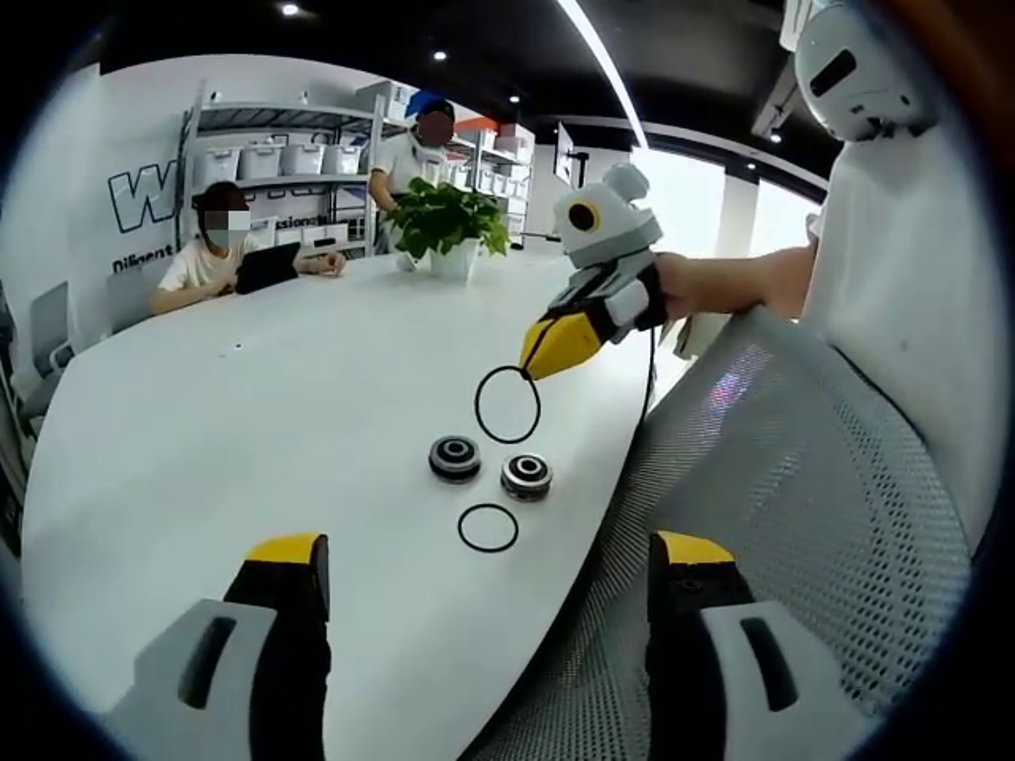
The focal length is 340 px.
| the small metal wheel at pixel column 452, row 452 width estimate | 4.2 cm |
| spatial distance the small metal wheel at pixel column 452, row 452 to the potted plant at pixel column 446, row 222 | 75.5 cm |
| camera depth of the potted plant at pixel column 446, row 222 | 83.1 cm |
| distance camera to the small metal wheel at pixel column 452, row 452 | 27.4 cm |
